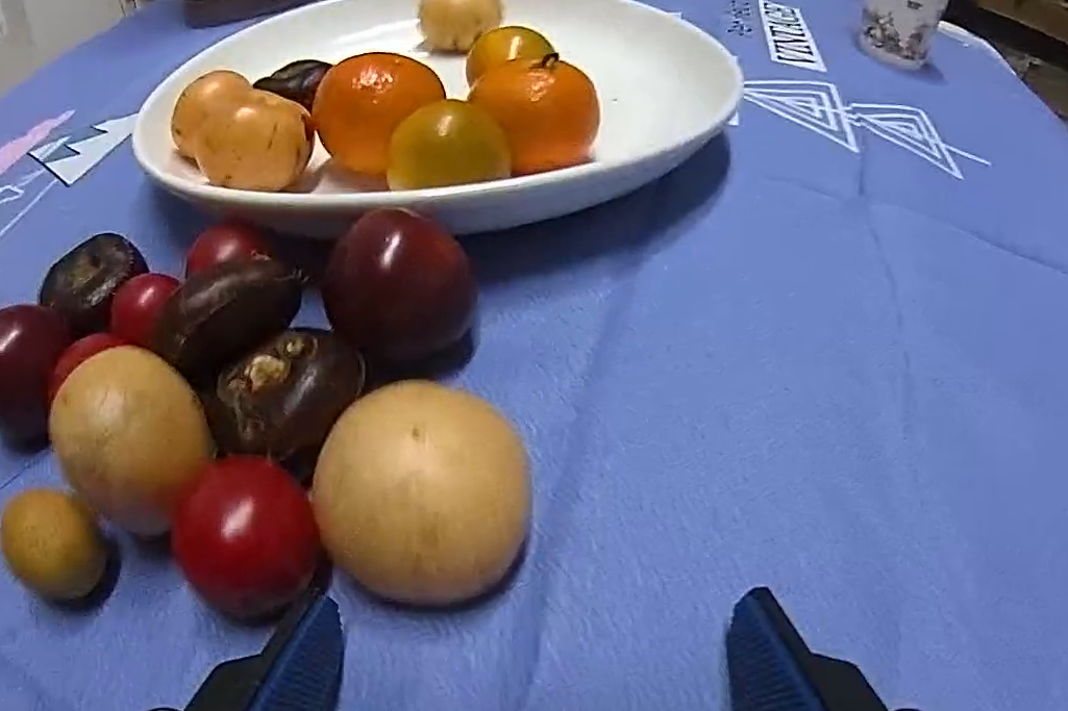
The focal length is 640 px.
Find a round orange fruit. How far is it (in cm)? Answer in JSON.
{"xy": [373, 91], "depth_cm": 18.5}
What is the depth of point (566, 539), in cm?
13.7
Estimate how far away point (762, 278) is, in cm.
19.2
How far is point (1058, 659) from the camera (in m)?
0.111
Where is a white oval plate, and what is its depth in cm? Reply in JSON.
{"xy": [668, 85], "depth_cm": 25.4}
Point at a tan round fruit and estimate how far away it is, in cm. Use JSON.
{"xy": [425, 476], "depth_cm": 11.4}
